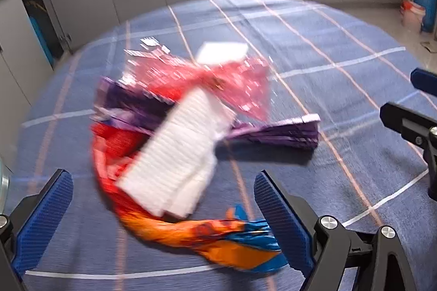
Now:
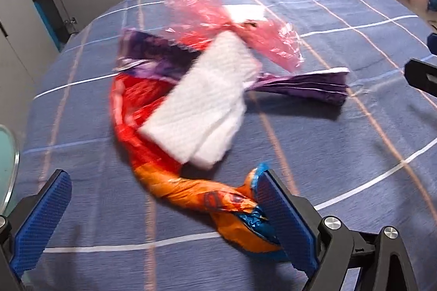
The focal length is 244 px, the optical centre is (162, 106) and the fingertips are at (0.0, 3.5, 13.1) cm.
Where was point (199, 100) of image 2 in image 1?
[172, 155]
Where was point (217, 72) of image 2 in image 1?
[189, 126]
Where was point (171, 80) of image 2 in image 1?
[146, 131]
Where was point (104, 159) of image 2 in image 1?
[84, 195]
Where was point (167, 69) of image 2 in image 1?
[143, 120]
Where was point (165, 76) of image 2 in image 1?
[140, 127]
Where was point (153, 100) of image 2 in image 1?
[129, 152]
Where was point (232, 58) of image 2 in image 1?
[205, 111]
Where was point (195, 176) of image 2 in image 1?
[169, 221]
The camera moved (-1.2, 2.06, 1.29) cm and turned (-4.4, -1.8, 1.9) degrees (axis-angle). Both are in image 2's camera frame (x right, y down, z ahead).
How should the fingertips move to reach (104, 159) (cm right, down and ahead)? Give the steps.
In image 1: (84, 195)
Lens distortion: too large to triangulate
Depth: about 17.4 cm
Right of the camera: about -4.3 cm
Down from the camera: about 3.9 cm
From the fingertips = (right, down, depth) - fingertips = (-4.3, 3.9, 17.4) - (0.0, 3.5, 13.1) = (-4.3, 0.4, 4.3) cm
Between the fingers? no
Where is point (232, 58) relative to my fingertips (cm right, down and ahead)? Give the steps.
In image 1: (205, 111)
Lens distortion: small
Corrected for the turn = (205, 111) rotated by (4.4, 1.8, -1.9) degrees = (213, 91)
Disparity in y = 91 - 58 = 33 px
Pixels from centre = 91 - 106 = -15 px
Depth = (focal length * move down - pixels from centre * move ahead) / disparity = (244 * 2.06 - (-15) * 1.29) / 33 = (502.64 - (-19.35)) / 33 = 521.99 / 33 = 15.8 cm
Right of the camera: about 4.7 cm
Down from the camera: about -3.2 cm
From the fingertips = (right, down, depth) - fingertips = (4.7, -3.2, 15.8) - (0.0, 3.5, 13.1) = (4.7, -6.7, 2.7) cm
Between the fingers? no
